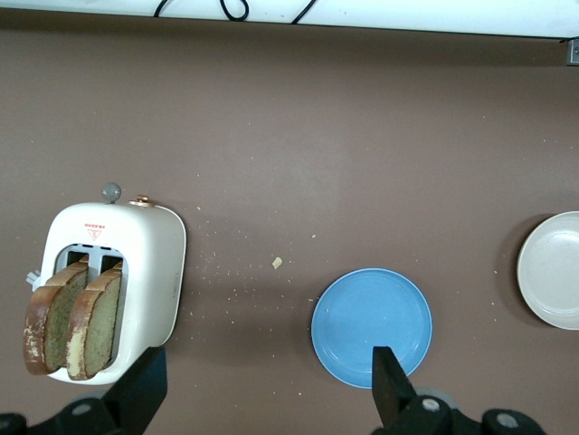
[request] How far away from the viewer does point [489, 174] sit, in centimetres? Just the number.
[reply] 59.3
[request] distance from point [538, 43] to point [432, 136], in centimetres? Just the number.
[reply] 24.0
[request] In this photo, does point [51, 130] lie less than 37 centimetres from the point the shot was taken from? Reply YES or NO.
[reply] NO
